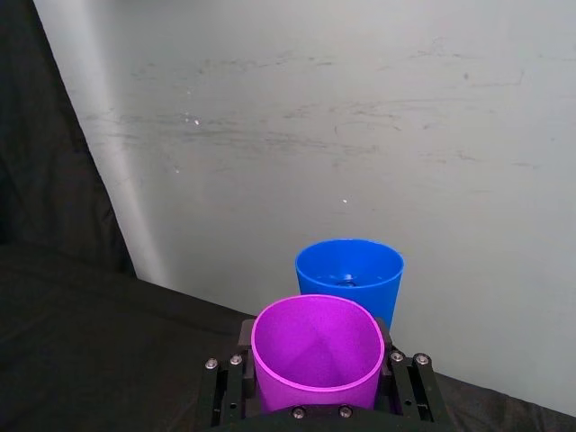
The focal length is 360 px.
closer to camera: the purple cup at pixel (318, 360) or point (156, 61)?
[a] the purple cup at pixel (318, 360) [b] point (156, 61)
a
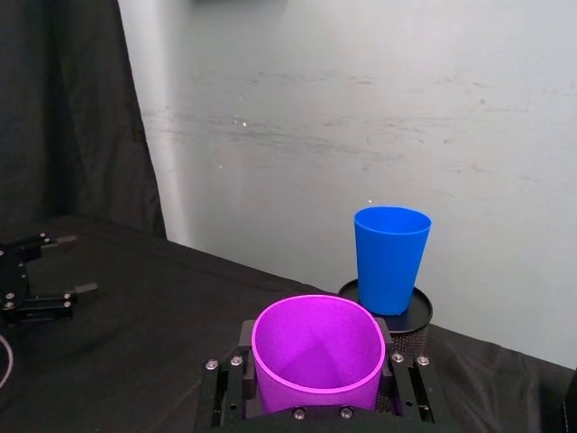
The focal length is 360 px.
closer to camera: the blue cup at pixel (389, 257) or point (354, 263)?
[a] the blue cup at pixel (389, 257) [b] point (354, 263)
a
